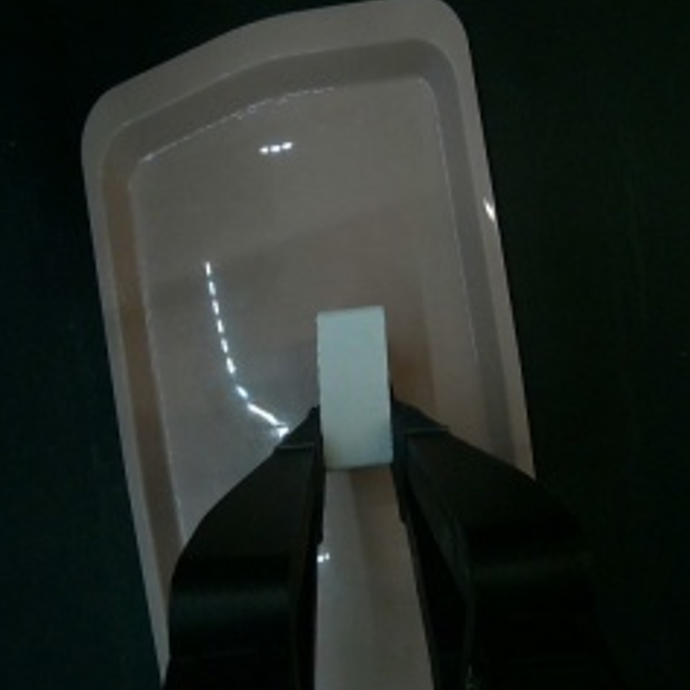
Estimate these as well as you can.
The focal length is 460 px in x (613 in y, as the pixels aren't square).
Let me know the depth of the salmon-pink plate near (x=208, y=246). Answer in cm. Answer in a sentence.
The camera is separated from the salmon-pink plate near (x=208, y=246) by 17.8 cm.
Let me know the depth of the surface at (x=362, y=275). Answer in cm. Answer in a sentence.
The camera is separated from the surface at (x=362, y=275) by 17.4 cm.
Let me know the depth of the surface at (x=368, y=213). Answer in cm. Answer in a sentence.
The camera is separated from the surface at (x=368, y=213) by 17.4 cm.
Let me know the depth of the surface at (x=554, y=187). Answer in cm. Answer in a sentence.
The camera is separated from the surface at (x=554, y=187) by 17.0 cm.
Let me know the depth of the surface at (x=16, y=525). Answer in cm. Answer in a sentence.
The camera is separated from the surface at (x=16, y=525) by 18.7 cm.
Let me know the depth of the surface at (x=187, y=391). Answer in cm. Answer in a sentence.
The camera is separated from the surface at (x=187, y=391) by 17.9 cm.
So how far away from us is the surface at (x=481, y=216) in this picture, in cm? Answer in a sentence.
Along the camera's viewing axis, the surface at (x=481, y=216) is 16.5 cm out.
